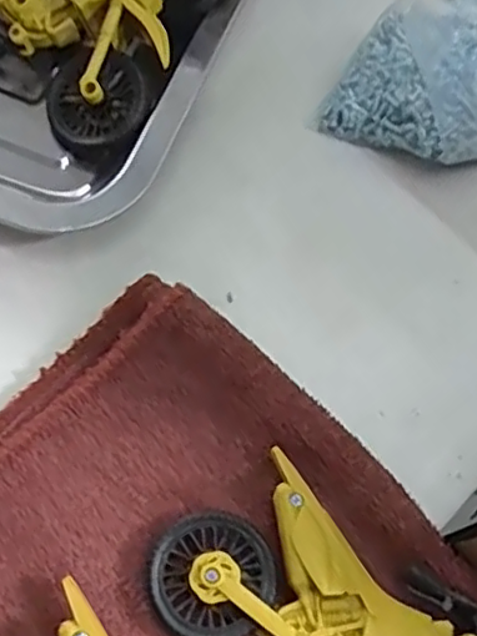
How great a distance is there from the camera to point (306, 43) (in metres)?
0.297

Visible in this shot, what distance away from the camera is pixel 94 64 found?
270 mm

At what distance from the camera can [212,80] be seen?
0.283 m

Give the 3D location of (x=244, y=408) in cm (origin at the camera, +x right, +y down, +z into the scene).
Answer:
(0.2, 3.0, 23.5)

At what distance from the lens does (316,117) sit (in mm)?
294

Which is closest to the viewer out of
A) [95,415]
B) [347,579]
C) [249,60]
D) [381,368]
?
[347,579]

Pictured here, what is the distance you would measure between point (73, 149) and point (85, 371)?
90 millimetres

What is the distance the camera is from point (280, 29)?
0.967 feet

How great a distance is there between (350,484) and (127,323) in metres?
0.088

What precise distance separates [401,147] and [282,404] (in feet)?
0.381

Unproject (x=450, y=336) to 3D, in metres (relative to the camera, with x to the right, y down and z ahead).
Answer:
(0.073, 0.007, 0.256)

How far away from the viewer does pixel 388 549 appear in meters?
0.217

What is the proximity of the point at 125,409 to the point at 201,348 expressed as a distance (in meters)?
0.032

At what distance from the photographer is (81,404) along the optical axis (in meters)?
0.233

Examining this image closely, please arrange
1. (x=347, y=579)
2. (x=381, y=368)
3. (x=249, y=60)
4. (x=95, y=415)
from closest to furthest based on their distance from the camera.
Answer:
(x=347, y=579) → (x=95, y=415) → (x=381, y=368) → (x=249, y=60)

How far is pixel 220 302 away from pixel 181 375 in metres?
0.035

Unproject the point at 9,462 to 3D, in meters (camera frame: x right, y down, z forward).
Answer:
(-0.072, 0.045, 0.222)

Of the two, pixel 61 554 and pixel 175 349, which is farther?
pixel 175 349

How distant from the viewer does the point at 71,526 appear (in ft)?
0.717

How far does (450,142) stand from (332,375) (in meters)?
0.098

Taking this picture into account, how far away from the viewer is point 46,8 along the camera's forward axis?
0.916 feet

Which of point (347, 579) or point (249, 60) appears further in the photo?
point (249, 60)
